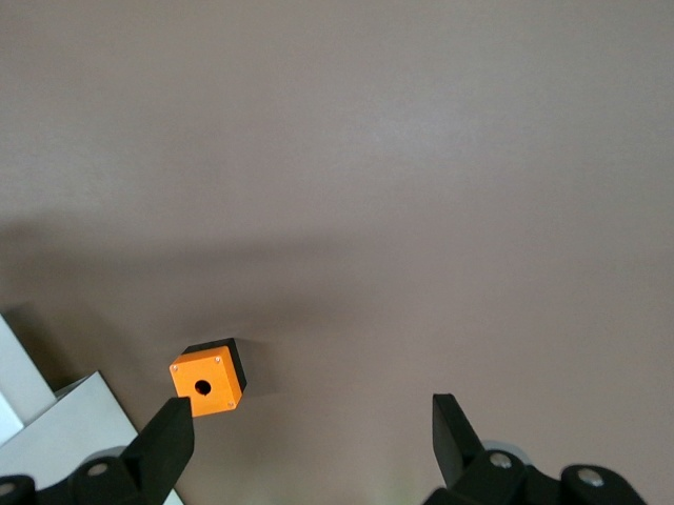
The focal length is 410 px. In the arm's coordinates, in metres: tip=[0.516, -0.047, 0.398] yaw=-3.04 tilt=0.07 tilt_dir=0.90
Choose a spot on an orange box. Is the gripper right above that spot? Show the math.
Orange box: at (206, 374)
Where the gripper would land: (342, 249)
Gap right in the image ~ -0.180 m
Gap up in the image ~ -0.159 m
Image right, in the arm's axes = (cos(yaw), sin(yaw)) = (cos(-3.04), sin(-3.04)) = (-0.995, -0.101)
Image up, in the arm's axes = (-sin(yaw), cos(yaw)) = (0.101, -0.995)
Move = gap right * image right + gap up * image up = -0.180 * (-0.995, -0.101) + (-0.159) * (0.101, -0.995) = (0.163, 0.176) m
New position = tip + move = (0.516, -0.047) + (0.163, 0.176) = (0.679, 0.129) m
Length of the move = sqrt(0.163**2 + 0.176**2) = 0.240 m
Lined up (within 0.02 m)? 0.240 >= 0.02, so no
